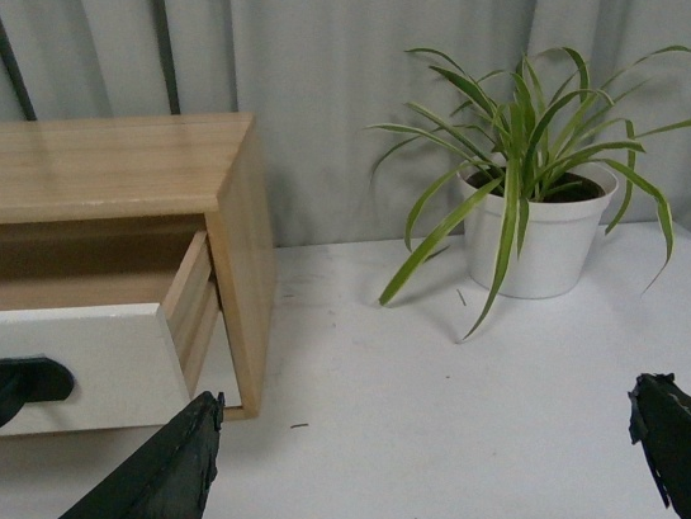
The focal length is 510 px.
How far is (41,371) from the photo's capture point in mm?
255

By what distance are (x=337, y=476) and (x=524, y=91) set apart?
0.449m

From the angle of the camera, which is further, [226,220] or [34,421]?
[226,220]

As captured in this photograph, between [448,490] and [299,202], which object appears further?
[299,202]

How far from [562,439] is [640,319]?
21.9 centimetres

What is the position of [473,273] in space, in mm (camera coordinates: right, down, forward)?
(160, 18, 627)

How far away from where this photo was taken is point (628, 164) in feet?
2.041

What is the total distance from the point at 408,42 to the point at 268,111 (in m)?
0.186

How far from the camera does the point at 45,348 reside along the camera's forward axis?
0.252m

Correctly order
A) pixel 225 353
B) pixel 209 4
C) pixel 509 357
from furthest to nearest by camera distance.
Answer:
pixel 209 4, pixel 509 357, pixel 225 353

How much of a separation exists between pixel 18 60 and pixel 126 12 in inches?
5.44

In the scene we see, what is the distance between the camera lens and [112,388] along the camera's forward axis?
268mm

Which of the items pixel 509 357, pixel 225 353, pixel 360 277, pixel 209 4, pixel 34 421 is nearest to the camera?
pixel 34 421

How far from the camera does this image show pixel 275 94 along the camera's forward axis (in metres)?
0.617

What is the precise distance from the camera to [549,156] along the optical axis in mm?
572

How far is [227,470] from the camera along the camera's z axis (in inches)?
15.72

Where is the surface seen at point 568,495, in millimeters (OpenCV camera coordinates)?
(167, 176, 362)

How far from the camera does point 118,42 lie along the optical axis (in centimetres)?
57.5

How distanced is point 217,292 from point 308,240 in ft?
1.158

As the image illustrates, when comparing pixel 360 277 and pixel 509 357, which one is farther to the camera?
pixel 360 277

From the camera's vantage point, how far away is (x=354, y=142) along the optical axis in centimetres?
65.4

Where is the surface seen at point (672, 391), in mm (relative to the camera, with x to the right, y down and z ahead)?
(59, 24, 87)

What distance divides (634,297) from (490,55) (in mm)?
339
